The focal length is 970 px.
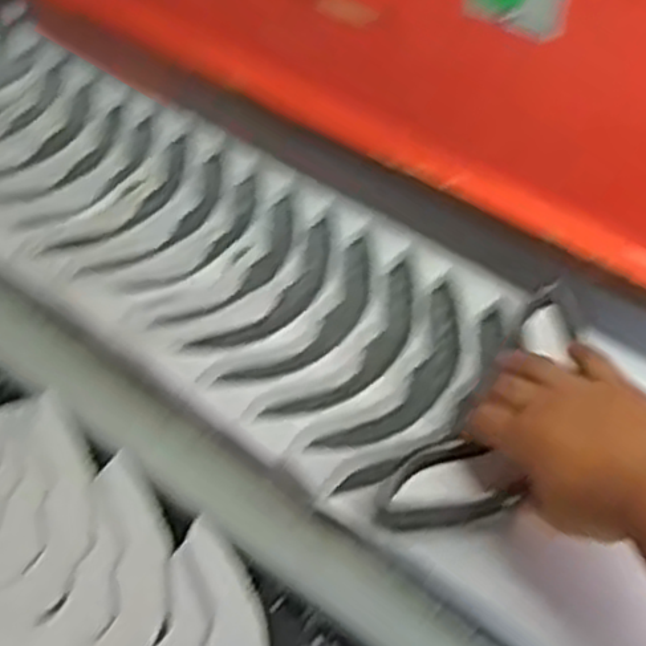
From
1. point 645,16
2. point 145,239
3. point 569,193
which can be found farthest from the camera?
point 145,239

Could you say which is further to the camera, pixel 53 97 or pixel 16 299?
pixel 53 97

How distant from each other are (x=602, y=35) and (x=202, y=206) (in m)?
0.337

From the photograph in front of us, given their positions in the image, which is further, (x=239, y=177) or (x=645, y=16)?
(x=239, y=177)

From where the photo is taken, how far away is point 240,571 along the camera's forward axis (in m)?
0.624

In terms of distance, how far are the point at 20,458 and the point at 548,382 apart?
35.3cm

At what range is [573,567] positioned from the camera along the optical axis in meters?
0.573

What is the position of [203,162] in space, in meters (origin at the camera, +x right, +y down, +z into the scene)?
(-0.101, -0.136, 0.817)

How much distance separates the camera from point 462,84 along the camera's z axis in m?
0.644

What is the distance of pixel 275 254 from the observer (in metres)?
0.755

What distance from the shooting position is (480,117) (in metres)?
0.656

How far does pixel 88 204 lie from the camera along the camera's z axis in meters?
0.789

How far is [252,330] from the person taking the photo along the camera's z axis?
71.1 centimetres

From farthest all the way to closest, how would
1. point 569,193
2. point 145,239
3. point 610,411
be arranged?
point 145,239 → point 569,193 → point 610,411

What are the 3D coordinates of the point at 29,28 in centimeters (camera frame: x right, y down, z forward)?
(-28.4, -28.5, 92.6)

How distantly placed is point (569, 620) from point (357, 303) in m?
0.269

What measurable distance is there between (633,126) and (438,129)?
0.417 ft

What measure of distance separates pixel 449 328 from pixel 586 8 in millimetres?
236

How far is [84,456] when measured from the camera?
2.171 ft

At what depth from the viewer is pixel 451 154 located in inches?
26.70

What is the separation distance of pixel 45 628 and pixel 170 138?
0.432m

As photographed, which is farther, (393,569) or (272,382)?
(272,382)

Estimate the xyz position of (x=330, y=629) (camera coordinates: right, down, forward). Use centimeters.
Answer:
(0.5, 19.0, 61.2)
